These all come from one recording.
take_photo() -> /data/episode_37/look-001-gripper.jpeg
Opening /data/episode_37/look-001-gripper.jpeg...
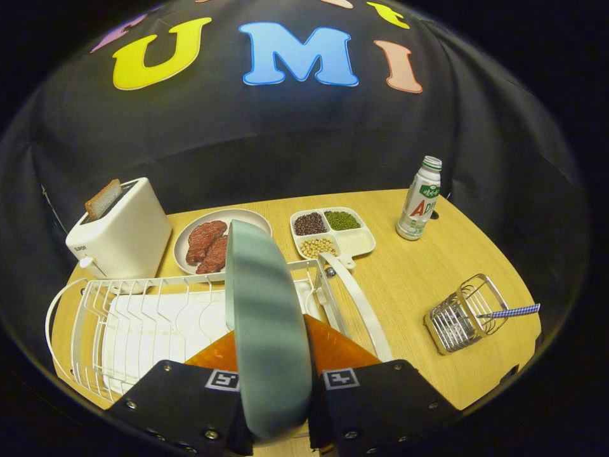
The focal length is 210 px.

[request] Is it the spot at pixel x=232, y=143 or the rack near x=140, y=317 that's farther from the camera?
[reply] The spot at pixel x=232, y=143.
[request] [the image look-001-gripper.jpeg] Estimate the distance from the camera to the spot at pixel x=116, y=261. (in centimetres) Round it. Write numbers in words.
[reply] Twenty-one centimetres.
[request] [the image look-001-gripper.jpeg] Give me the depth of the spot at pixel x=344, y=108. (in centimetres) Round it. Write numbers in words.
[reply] Fifty-four centimetres.
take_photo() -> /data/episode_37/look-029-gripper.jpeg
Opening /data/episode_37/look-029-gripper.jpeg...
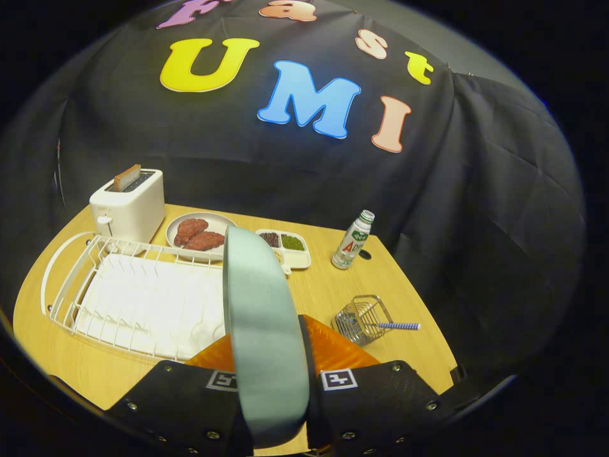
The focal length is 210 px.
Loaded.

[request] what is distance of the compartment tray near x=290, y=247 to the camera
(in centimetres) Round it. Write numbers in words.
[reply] Fifty-eight centimetres.
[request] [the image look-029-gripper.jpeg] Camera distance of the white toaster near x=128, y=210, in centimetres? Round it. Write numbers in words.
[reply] Thirty centimetres.
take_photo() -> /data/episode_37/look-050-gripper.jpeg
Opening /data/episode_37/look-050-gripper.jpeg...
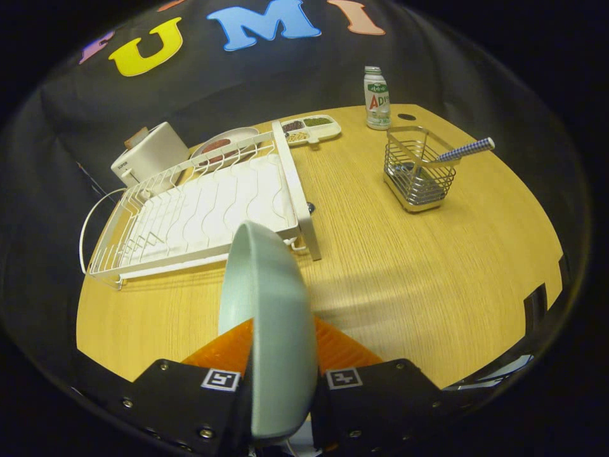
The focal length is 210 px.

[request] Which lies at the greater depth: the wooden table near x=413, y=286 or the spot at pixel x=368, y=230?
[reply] The spot at pixel x=368, y=230.
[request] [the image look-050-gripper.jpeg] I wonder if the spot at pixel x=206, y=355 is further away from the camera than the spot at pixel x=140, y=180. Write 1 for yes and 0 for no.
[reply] 0
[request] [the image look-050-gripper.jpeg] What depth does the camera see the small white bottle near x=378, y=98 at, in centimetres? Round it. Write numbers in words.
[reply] Thirty-six centimetres.
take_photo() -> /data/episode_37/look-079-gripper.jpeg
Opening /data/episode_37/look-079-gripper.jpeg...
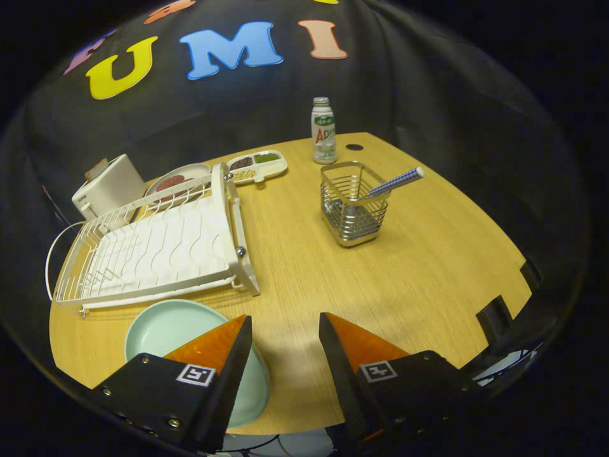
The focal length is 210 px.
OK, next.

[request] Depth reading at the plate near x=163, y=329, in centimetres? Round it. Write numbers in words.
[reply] Eighteen centimetres.
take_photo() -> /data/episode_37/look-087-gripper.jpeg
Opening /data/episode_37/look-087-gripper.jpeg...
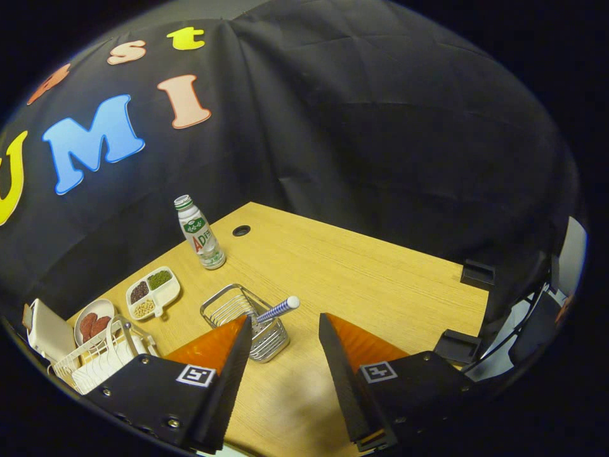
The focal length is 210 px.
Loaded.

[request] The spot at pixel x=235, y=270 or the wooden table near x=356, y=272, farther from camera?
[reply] The spot at pixel x=235, y=270.
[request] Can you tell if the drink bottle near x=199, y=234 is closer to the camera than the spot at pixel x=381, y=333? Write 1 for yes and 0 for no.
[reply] 0
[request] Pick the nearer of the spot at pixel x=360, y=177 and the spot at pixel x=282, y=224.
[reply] The spot at pixel x=282, y=224.
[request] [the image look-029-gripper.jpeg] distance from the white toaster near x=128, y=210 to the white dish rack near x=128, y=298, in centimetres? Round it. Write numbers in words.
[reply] Twenty centimetres.
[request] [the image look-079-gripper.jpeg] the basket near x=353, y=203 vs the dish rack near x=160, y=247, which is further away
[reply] The dish rack.
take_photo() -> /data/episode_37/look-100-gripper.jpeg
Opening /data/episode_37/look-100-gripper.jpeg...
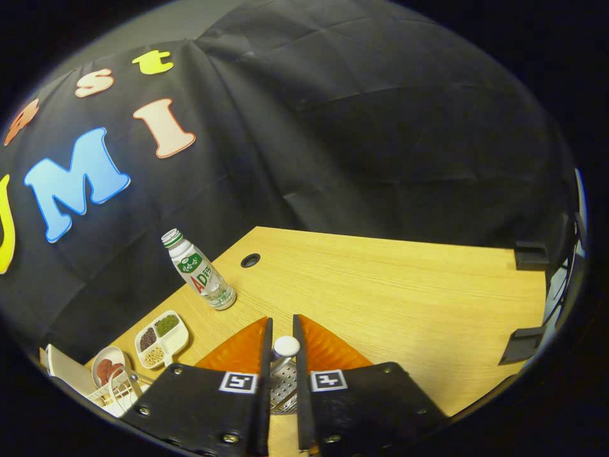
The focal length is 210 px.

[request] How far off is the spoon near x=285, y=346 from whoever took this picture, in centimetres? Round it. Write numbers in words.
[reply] Nine centimetres.
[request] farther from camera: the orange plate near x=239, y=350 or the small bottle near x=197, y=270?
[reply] The small bottle.
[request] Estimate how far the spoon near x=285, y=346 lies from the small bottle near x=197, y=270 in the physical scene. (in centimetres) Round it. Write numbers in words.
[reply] Twenty-eight centimetres.
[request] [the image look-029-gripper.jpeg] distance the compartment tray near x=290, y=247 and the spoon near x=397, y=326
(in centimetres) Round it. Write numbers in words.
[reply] Thirty-eight centimetres.
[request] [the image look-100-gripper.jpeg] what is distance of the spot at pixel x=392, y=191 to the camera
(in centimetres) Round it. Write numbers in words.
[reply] Sixty-two centimetres.
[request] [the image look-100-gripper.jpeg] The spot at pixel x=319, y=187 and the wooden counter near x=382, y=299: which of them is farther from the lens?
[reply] The spot at pixel x=319, y=187.
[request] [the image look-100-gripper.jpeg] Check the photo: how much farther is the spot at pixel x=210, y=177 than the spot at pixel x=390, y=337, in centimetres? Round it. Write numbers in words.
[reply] Fifty centimetres.
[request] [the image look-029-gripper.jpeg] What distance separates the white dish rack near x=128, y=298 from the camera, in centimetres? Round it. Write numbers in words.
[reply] Twenty-six centimetres.
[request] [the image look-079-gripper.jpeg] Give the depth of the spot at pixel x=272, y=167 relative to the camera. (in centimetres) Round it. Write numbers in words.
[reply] Fifty centimetres.
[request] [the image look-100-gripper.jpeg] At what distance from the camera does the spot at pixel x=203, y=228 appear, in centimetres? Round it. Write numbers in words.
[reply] Sixty-nine centimetres.
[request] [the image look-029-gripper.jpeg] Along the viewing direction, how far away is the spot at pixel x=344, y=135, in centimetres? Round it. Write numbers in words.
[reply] Seventy-three centimetres.
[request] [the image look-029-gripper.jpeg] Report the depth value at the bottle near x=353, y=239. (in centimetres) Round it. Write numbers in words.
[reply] Fifty-three centimetres.
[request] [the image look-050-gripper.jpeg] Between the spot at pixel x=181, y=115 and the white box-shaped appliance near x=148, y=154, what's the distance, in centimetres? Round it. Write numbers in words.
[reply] Thirty-seven centimetres.
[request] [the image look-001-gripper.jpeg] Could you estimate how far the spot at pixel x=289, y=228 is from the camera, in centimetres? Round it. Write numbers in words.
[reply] Forty-five centimetres.
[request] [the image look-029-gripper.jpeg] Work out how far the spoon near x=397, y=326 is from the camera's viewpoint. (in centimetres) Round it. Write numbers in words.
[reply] Twenty-nine centimetres.
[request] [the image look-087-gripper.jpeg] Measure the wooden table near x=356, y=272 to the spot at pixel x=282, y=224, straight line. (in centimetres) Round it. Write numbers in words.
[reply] Thirty-one centimetres.
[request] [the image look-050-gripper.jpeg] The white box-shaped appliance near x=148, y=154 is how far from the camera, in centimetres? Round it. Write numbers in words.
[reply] Thirty-four centimetres.
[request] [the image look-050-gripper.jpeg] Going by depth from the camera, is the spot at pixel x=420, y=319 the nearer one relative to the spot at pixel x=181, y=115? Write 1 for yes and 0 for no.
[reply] 1
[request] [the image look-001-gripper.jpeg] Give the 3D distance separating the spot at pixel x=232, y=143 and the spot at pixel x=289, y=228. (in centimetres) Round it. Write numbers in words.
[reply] Thirty-three centimetres.
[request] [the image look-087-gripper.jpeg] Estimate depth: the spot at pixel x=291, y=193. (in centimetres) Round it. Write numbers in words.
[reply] Ninety-six centimetres.
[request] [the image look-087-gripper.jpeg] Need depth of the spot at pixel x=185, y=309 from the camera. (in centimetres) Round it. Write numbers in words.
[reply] Thirty-four centimetres.
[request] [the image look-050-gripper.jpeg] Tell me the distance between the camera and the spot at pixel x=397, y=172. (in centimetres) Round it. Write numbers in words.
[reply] Twenty-seven centimetres.
